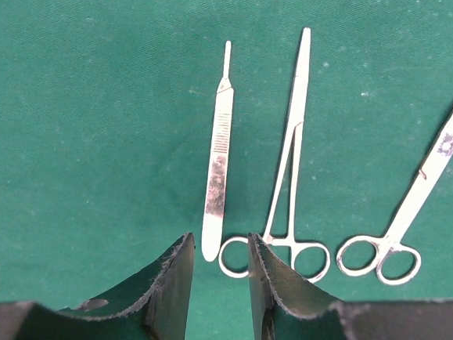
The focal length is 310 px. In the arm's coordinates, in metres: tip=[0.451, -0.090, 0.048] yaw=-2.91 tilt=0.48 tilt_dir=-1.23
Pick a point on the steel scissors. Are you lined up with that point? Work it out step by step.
Steel scissors: at (301, 77)
Spot straight below the gripper: (225, 212)
Offset right in the image ≈ 0.037 m
Offset up in the image ≈ 0.073 m
Image right, in the arm's axes = (cos(yaw), sin(yaw)) = (cos(-2.91), sin(-2.91)) = (-0.973, -0.230)
Image up, in the arm's axes = (-sin(yaw), cos(yaw)) = (0.230, -0.973)
Move = offset right × image right + offset up × image up = 0.037 × (-0.973, -0.230) + 0.073 × (0.230, -0.973) = (-0.019, -0.080) m
Goal = tip + move = (0.451, -0.090) + (-0.019, -0.080) = (0.432, -0.170) m
Distance to move = √((-0.019)² + (-0.080)²) = 0.082 m
Lined up (within 0.02 m)? 0.082 ≥ 0.02, so no
